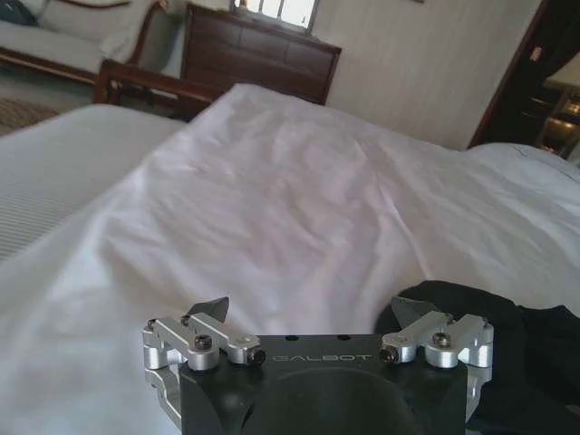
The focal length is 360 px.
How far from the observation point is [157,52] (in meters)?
2.603

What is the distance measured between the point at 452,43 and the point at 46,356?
3.577 metres

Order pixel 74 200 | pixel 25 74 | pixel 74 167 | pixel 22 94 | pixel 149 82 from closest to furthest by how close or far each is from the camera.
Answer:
pixel 74 200, pixel 74 167, pixel 149 82, pixel 22 94, pixel 25 74

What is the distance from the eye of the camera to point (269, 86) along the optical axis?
273.8cm

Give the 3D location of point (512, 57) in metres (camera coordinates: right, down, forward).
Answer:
(1.907, -1.424, 3.062)

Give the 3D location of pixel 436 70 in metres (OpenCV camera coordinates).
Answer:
(1.271, -1.336, 3.120)

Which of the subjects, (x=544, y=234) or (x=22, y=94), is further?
(x=22, y=94)

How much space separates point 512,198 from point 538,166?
1.532ft

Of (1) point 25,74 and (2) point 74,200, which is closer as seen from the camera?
(2) point 74,200

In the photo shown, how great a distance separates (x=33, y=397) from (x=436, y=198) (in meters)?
0.724

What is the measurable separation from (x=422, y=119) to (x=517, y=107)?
0.787 metres

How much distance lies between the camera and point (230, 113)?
0.938 metres

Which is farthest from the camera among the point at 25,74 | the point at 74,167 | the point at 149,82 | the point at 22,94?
the point at 25,74

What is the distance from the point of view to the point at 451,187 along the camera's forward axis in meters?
0.845

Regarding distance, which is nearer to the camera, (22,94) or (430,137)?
(22,94)

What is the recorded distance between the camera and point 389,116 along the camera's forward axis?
3.289 meters

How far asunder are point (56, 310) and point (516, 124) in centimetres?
372.8

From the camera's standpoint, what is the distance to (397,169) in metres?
0.861

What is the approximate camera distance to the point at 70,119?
3.591ft

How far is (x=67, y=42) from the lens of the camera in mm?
2543

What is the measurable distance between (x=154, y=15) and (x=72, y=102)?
88.1 cm

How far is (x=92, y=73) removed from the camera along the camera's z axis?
7.845 ft

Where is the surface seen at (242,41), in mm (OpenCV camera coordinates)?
(-354, -1310, 2574)
